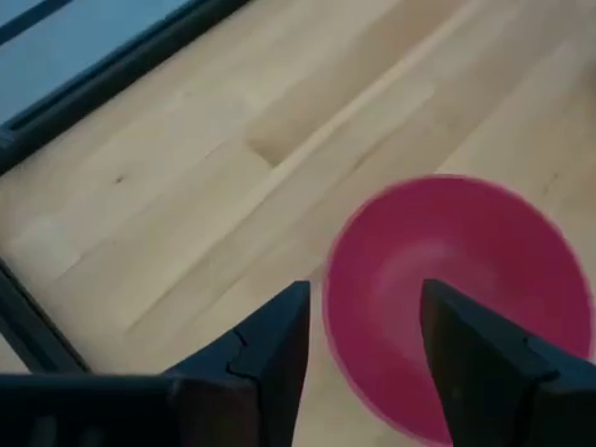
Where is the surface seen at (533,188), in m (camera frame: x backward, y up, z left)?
(-0.316, 0.029, -0.194)

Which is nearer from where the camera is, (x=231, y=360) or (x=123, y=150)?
(x=231, y=360)

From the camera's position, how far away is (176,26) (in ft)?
1.159

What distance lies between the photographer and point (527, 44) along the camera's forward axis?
14.29 inches

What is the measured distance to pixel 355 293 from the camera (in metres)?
0.259

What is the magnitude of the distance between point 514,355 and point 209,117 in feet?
1.050

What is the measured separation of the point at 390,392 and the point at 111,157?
27.3 cm

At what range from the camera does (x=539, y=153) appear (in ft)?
1.072

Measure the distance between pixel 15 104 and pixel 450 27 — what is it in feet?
4.701

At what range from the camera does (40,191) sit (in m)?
0.323

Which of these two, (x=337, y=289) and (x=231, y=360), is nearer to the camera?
(x=231, y=360)

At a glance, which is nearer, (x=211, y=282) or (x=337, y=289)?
(x=337, y=289)

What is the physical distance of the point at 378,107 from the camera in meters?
0.343

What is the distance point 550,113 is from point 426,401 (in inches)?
10.63

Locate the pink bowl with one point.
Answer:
(486, 298)

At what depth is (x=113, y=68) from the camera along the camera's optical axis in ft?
1.116

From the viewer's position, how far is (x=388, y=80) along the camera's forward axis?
13.85 inches

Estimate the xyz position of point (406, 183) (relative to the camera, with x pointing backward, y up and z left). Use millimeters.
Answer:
(-237, 24, -65)
